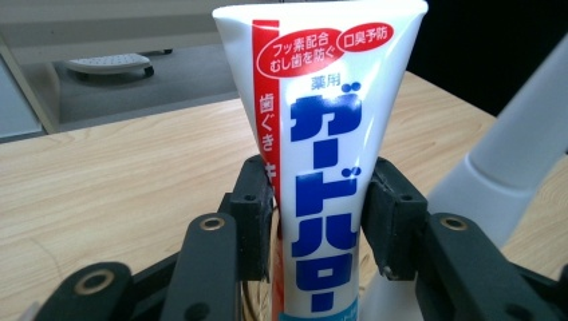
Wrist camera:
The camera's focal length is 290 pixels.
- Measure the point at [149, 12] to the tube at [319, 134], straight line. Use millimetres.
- 1221 millimetres
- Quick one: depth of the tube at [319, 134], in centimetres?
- 8.0 centimetres
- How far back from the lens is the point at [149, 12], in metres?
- 1.055 metres
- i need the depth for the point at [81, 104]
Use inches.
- 52.5 inches
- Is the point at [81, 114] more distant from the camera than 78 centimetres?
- Yes
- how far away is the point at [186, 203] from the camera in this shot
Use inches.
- 9.7 inches
